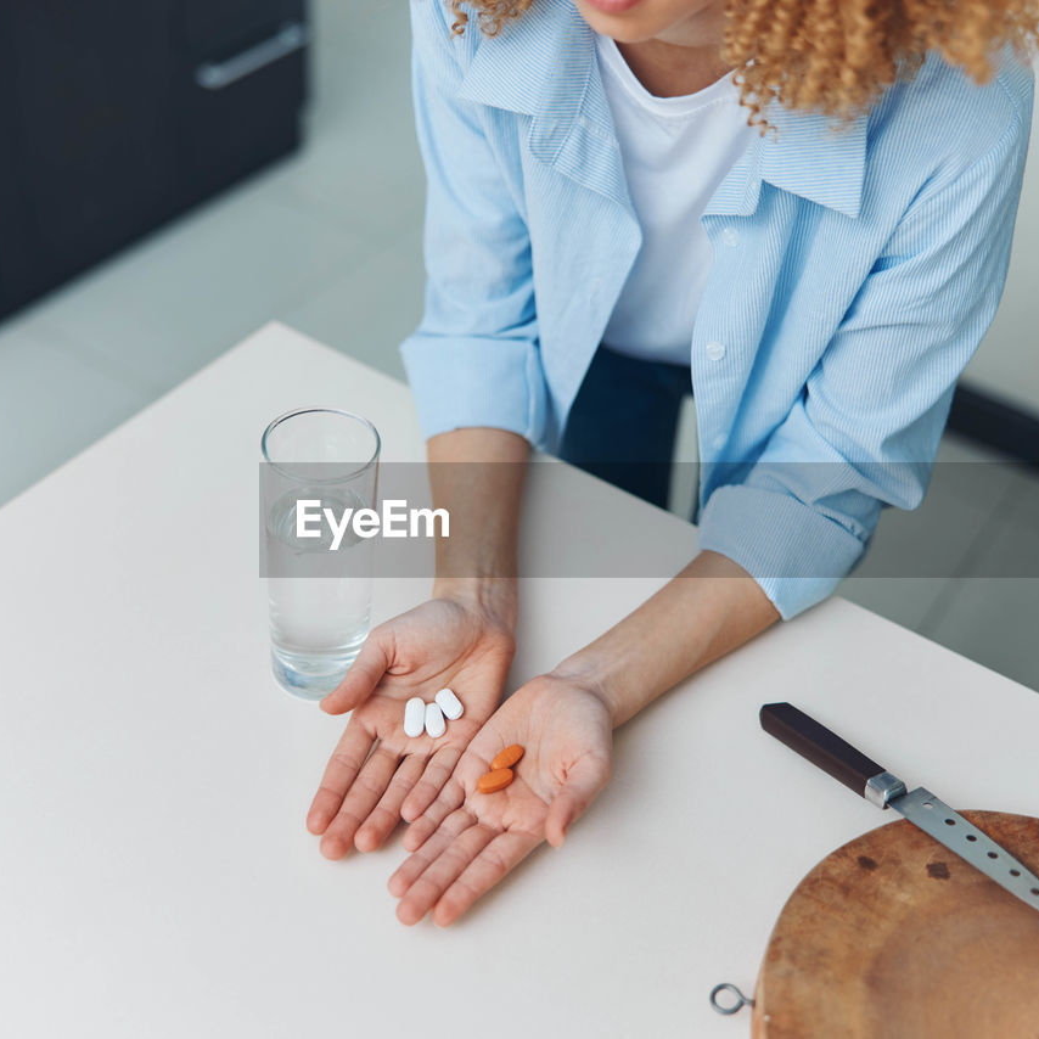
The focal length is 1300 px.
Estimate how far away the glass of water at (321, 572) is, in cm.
87.5
